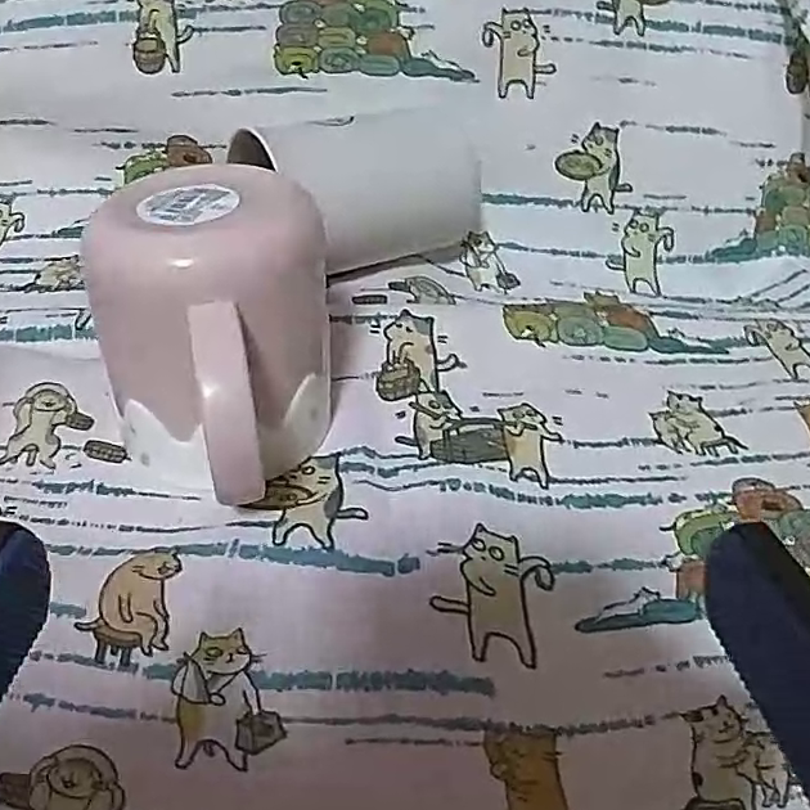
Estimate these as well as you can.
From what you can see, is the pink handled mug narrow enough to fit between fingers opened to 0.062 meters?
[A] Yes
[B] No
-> [B]
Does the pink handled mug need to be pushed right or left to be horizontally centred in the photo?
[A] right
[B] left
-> [A]
